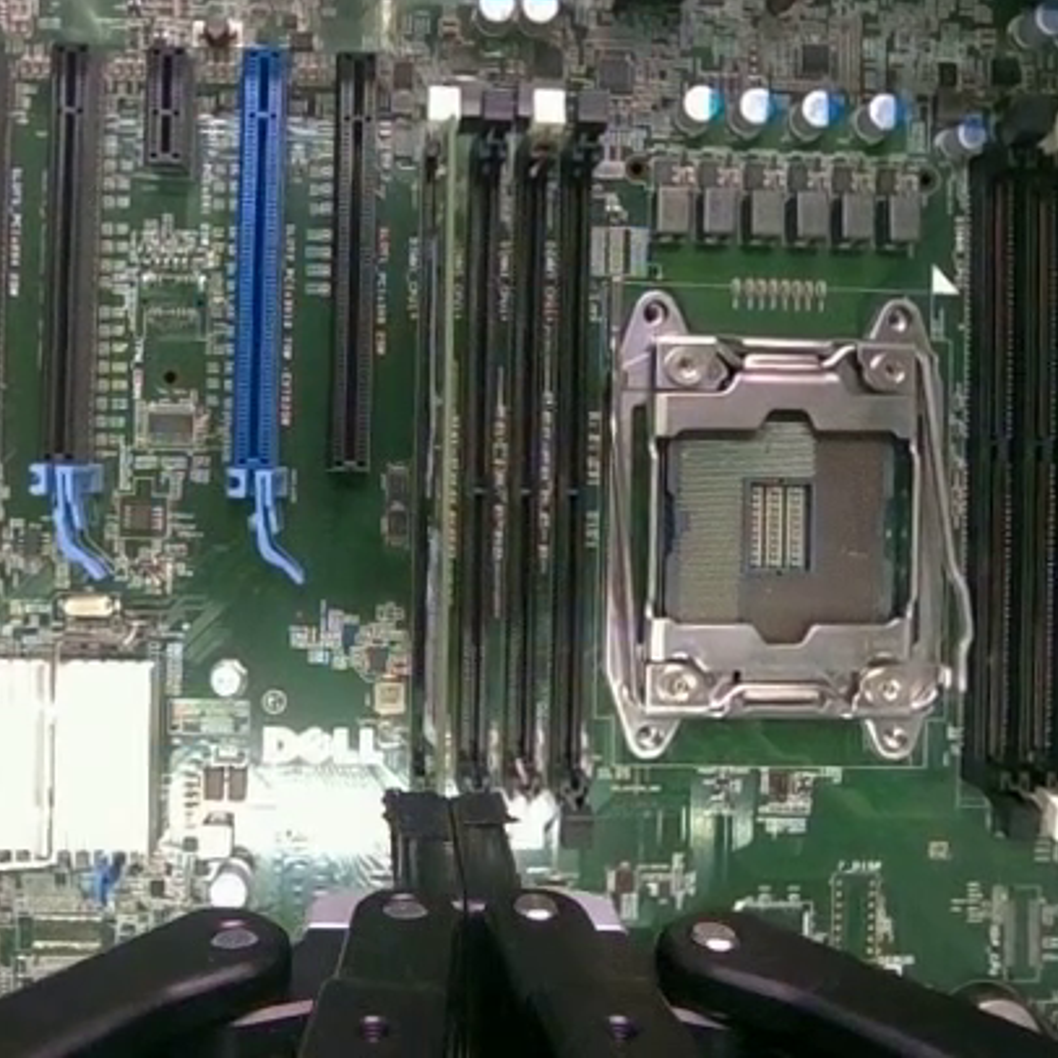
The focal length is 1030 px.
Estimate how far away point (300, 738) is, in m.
0.226
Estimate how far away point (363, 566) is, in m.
0.227
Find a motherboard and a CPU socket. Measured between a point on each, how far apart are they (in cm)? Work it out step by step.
Motherboard: at (532, 321), depth ~ 22.8 cm
CPU socket: at (780, 548), depth ~ 22.8 cm
Difference in the image plane ~ 7.5 cm
Depth difference = 22.8 - 22.8 = 0.0 cm
Total distance = sqrt(difference in the image plane**2 + depth difference**2) = sqrt(7.5**2 + 0.0**2) = 7.5 cm
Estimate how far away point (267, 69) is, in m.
0.221
